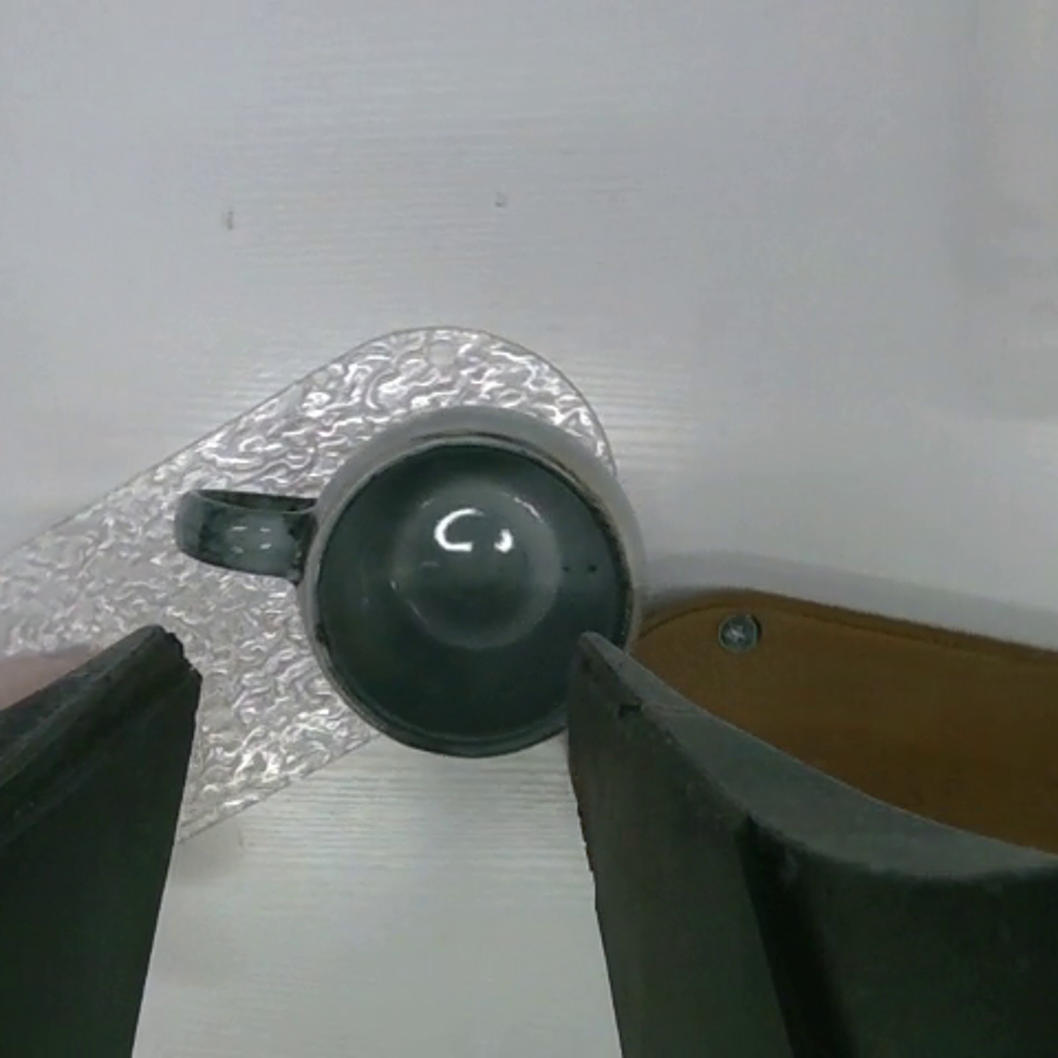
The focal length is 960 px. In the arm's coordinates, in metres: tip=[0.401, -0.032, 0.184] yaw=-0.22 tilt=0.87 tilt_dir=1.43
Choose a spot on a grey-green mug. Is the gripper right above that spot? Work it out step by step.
Grey-green mug: pixel (459, 560)
Spot straight below the gripper: (425, 595)
Gap right in the image ≈ 0.008 m
Gap up in the image ≈ 0.008 m
Image right, in the arm's axes = (cos(yaw), sin(yaw)) = (cos(-0.22), sin(-0.22)) = (0.976, -0.218)
Image up, in the arm's axes = (-sin(yaw), cos(yaw)) = (0.218, 0.976)
Move = gap right · image right + gap up · image up = 0.008 · (0.976, -0.218) + 0.008 · (0.218, 0.976) = (0.010, 0.006) m
Goal = tip + move = (0.401, -0.032) + (0.010, 0.006) = (0.411, -0.026) m
Distance to move = √(0.010² + 0.006²) = 0.012 m
Lined up (within 0.02 m)? 0.012 < 0.02, so yes
